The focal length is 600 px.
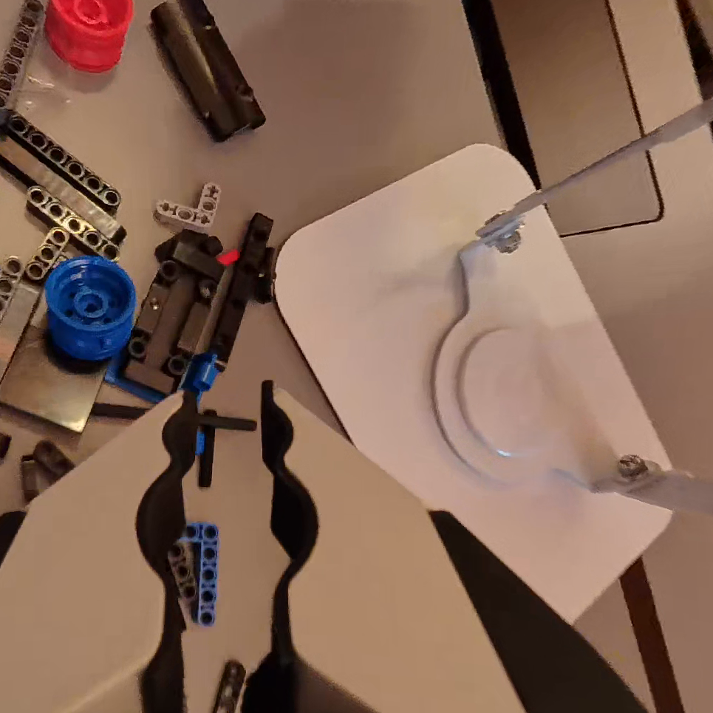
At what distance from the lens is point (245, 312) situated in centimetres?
25.2

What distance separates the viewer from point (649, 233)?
1.336 feet

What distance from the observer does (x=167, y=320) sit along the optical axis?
0.224m

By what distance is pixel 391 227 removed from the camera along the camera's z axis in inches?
11.83

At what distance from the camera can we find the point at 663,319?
398mm

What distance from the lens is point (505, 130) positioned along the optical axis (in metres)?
0.369

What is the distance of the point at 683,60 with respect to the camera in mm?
460

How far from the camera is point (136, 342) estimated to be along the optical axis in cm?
21.3
